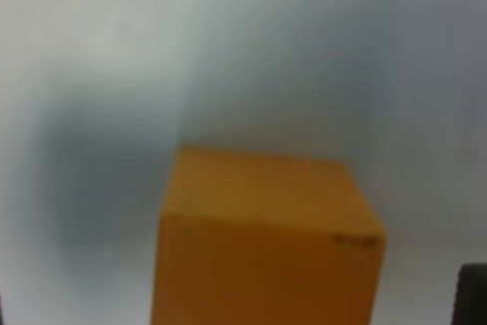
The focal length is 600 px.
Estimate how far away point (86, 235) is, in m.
0.150
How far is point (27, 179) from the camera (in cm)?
14.7
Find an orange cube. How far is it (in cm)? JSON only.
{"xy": [271, 243], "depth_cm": 10.9}
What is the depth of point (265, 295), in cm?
11.2
